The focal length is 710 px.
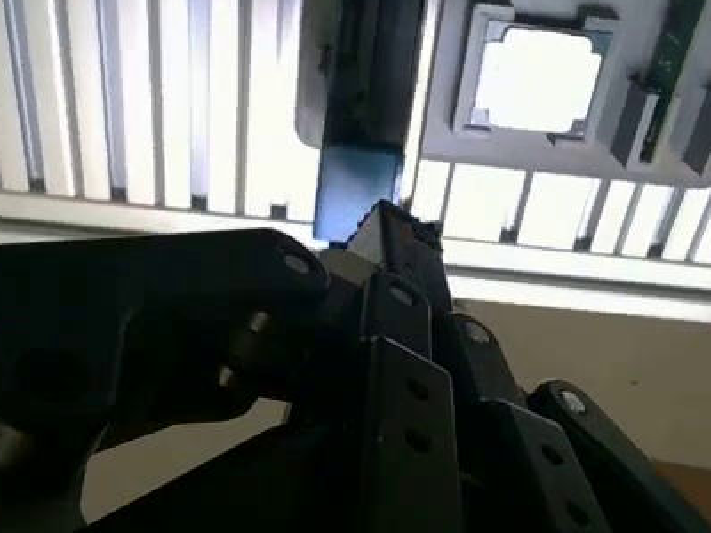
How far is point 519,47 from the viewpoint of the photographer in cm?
29.1

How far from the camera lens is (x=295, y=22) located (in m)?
0.309

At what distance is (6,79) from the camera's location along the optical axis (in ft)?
1.066

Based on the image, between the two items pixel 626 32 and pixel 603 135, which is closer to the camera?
pixel 626 32

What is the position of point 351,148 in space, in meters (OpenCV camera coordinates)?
(-0.001, -0.029, 0.171)

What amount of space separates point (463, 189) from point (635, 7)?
11.0 centimetres

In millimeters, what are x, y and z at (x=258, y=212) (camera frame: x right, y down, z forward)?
(-49, -27, 356)

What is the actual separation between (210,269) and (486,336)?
0.175 feet

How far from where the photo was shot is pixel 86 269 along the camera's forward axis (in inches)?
3.52

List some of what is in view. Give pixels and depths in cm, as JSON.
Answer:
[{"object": "small square silver chip", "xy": [537, 77], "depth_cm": 29.6}]

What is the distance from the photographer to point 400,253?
0.142 m

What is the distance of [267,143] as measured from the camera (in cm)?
33.7

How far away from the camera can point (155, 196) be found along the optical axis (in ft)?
1.160

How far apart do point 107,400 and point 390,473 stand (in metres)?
0.031

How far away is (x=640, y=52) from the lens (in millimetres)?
301

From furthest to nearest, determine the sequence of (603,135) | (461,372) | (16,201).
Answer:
(16,201) → (603,135) → (461,372)

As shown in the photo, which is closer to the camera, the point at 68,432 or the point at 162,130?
the point at 68,432

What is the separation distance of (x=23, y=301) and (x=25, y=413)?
17 millimetres
